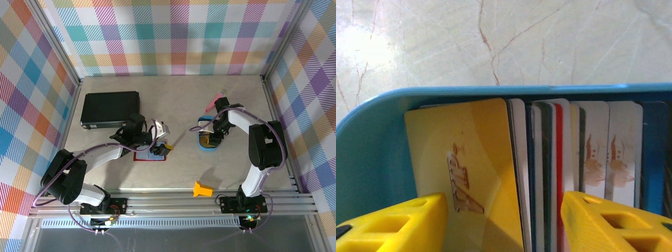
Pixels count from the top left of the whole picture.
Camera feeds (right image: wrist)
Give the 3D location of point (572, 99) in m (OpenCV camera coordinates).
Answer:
(0.031, -0.012, 0.091)

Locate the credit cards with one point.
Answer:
(556, 157)

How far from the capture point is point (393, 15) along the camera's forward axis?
10.7cm

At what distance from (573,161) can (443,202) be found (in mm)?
61

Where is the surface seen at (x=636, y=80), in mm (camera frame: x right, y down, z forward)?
(73, -25, 111)

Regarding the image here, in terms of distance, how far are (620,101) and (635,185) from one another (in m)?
0.04

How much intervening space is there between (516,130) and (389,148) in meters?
0.07

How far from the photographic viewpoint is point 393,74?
11.1 cm

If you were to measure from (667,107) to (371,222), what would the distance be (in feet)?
0.40

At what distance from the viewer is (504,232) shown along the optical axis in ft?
0.31

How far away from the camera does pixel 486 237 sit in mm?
96

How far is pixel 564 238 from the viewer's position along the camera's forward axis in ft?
0.31

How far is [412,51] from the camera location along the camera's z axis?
10.9 cm

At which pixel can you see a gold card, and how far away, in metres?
(467, 163), 0.092 metres

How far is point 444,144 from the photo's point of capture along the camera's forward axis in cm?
9.4

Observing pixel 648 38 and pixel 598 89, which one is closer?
pixel 598 89

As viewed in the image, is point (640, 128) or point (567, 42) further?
point (567, 42)

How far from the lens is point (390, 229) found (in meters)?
0.07
